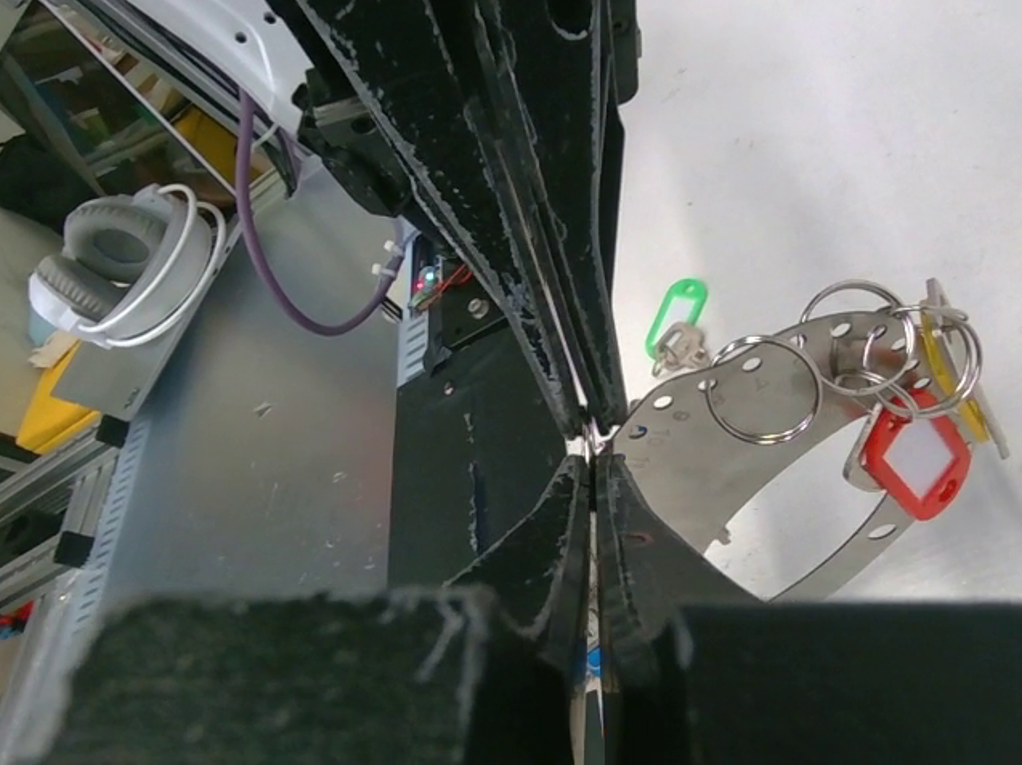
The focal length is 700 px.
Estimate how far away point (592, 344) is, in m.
0.14
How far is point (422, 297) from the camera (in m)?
0.50
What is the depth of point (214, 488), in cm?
54.1
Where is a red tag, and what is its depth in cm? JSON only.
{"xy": [913, 459], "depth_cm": 16.5}
